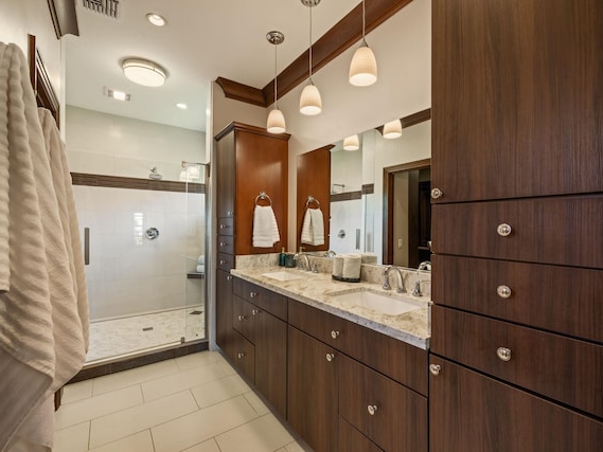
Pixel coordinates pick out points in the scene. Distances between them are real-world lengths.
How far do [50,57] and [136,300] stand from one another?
3.07 metres

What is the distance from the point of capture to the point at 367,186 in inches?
76.7

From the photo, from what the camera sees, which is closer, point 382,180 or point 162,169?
point 382,180

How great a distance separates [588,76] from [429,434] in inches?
43.2

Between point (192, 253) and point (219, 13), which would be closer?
point (219, 13)

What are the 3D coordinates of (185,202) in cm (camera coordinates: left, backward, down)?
(153, -381, -31)

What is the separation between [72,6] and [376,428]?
2.98m

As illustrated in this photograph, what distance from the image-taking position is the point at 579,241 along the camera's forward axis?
64cm

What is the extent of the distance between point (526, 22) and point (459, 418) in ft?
3.69

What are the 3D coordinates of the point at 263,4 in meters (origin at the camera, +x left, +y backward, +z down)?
(0.25, -1.84, -1.44)

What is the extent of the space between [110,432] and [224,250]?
1.47 meters

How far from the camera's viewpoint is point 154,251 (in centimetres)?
398

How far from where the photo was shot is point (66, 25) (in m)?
2.01

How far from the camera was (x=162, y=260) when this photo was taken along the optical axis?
402 centimetres

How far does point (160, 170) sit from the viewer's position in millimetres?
3956

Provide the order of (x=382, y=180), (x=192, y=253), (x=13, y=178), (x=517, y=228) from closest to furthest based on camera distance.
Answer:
(x=13, y=178), (x=517, y=228), (x=382, y=180), (x=192, y=253)

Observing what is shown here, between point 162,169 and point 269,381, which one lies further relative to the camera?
point 162,169

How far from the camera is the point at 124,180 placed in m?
3.78

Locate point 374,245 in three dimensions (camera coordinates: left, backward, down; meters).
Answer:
(-0.49, -1.88, 0.13)

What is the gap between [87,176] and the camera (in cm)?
355

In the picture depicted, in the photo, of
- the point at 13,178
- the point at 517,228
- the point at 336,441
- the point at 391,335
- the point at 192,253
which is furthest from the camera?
the point at 192,253

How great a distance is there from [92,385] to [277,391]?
5.33ft

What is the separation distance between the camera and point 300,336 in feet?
5.08
